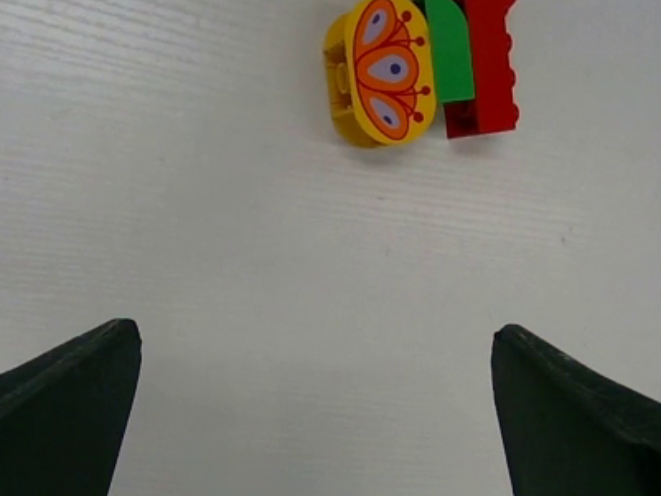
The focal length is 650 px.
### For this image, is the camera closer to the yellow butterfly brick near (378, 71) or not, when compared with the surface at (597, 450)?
No

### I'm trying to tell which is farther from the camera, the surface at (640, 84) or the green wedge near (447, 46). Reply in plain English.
Out of the surface at (640, 84) and the green wedge near (447, 46), the one further from the camera is the surface at (640, 84).

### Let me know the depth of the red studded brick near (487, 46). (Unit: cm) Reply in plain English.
The red studded brick near (487, 46) appears at a camera distance of 28.5 cm.

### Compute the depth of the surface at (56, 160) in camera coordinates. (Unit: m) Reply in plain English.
The camera sees the surface at (56, 160) at a depth of 0.266 m.

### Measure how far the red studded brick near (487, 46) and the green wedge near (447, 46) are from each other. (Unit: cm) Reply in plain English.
The red studded brick near (487, 46) and the green wedge near (447, 46) are 1.9 cm apart.

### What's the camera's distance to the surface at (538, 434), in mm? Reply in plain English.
The estimated depth of the surface at (538, 434) from the camera is 114 mm.

